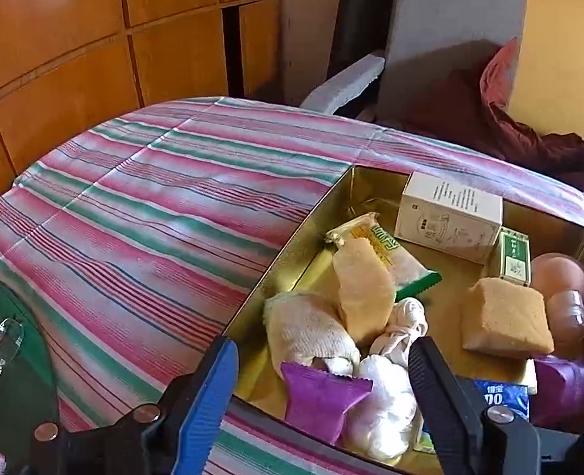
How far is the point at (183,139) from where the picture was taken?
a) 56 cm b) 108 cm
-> a
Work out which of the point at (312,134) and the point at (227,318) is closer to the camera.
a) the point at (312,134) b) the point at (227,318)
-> b
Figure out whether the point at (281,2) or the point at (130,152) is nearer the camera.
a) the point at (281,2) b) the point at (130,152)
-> b
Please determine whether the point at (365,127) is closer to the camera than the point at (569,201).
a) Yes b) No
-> b
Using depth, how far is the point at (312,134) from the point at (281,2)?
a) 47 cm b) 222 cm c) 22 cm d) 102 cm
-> d
